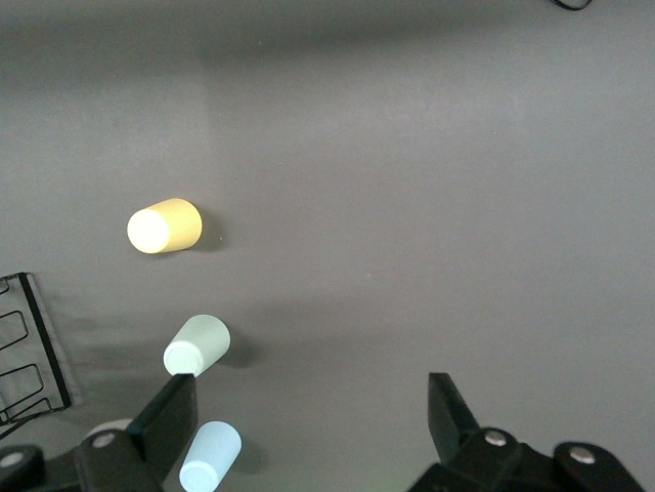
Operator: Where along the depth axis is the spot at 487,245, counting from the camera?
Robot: 22.3 in
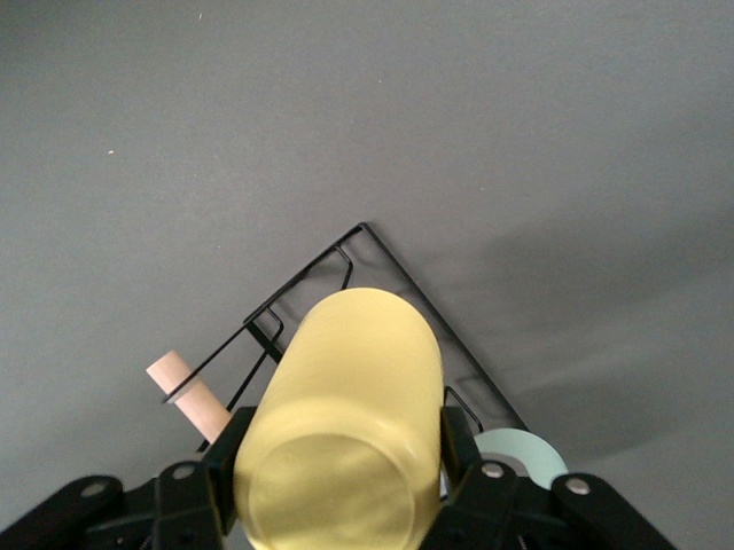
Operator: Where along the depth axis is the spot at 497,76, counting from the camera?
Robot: 11.6 in
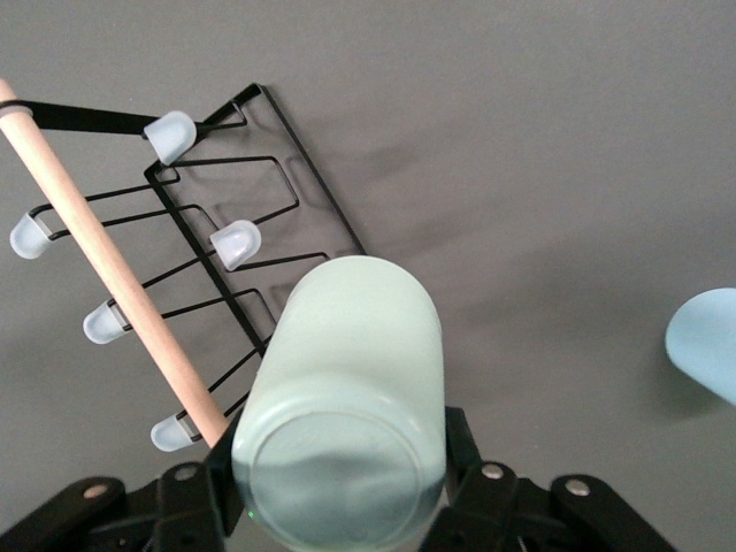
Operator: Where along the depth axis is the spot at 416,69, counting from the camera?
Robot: 13.1 in
